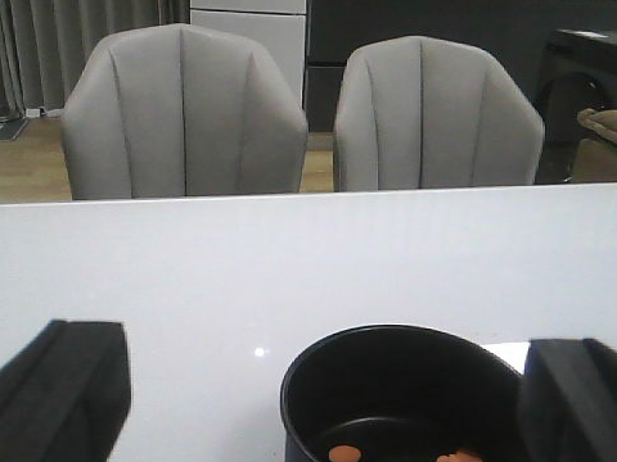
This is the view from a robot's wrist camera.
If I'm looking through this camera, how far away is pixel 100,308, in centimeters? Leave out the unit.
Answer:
65.1
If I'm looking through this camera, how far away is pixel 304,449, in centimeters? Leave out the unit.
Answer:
36.5
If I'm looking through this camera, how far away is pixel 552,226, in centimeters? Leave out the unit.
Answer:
89.3
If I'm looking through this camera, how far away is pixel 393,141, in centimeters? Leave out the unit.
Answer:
140.8
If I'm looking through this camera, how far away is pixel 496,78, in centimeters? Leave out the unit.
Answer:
139.2
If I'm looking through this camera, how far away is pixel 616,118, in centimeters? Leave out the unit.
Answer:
177.2
